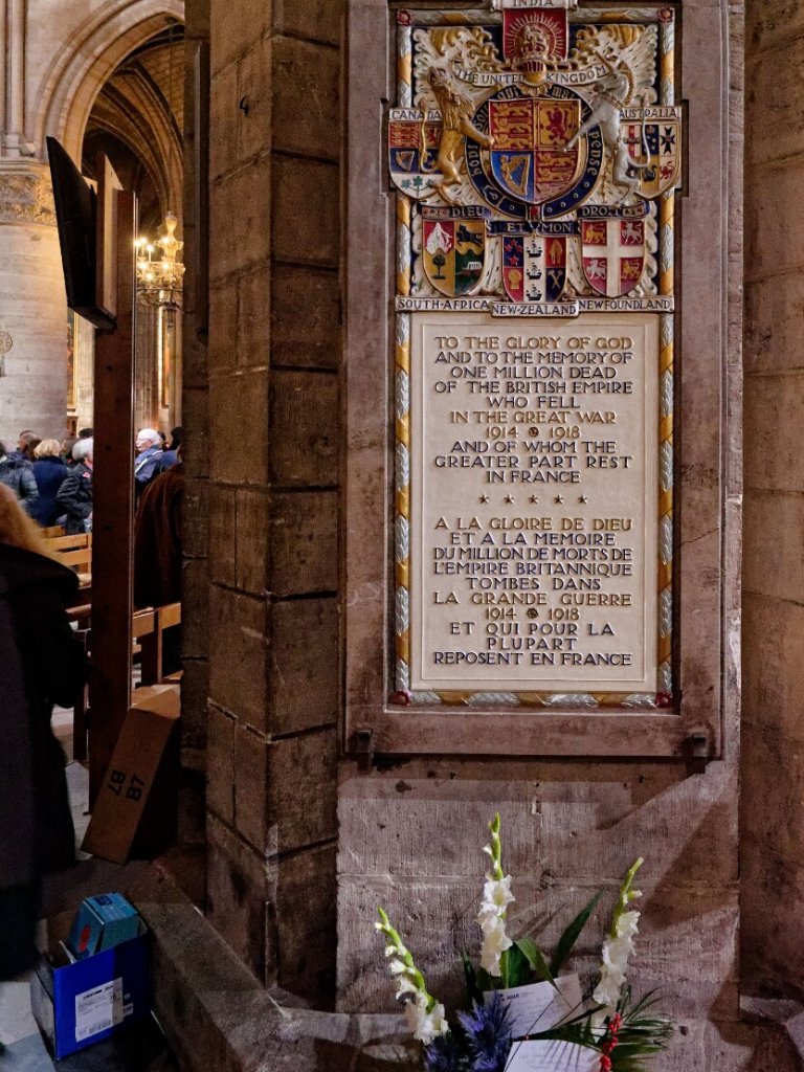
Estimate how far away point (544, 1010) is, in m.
2.686
